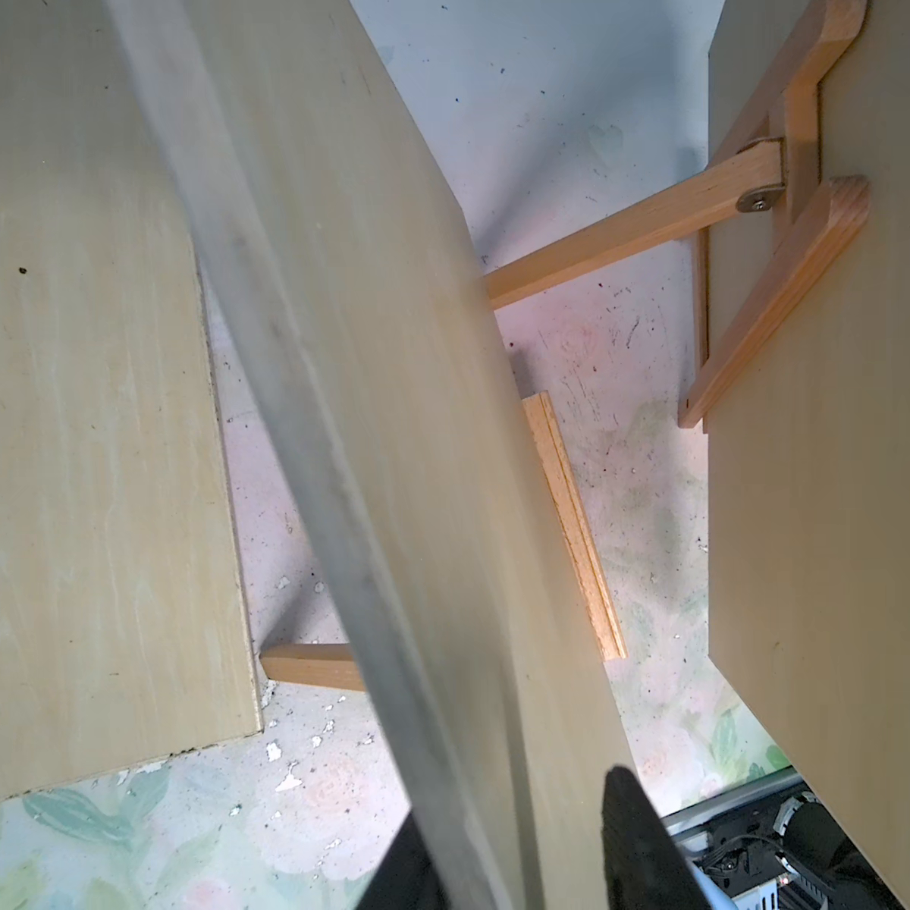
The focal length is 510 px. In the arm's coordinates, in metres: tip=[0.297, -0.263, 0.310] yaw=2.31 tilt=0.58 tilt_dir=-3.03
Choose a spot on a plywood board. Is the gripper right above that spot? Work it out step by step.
Plywood board: at (33, 630)
Going straight down, the gripper lands at: (382, 559)
Gap right in the image ≈ -0.199 m
Gap up in the image ≈ -0.028 m
Image right, in the arm's axes = (cos(yaw), sin(yaw)) = (cos(2.31), sin(2.31)) = (-0.674, 0.739)
Image up, in the arm's axes = (-sin(yaw), cos(yaw)) = (-0.739, -0.674)
Move = gap right × image right + gap up × image up = -0.199 × (-0.674, 0.739) + (-0.028) × (-0.739, -0.674) = (0.155, -0.128) m
Target = tip + move = (0.297, -0.263) + (0.155, -0.128) = (0.452, -0.391) m
Distance to move = √(0.155² + (-0.128)²) = 0.201 m
Lined up (within 0.02 m)? 0.201 ≥ 0.02, so no
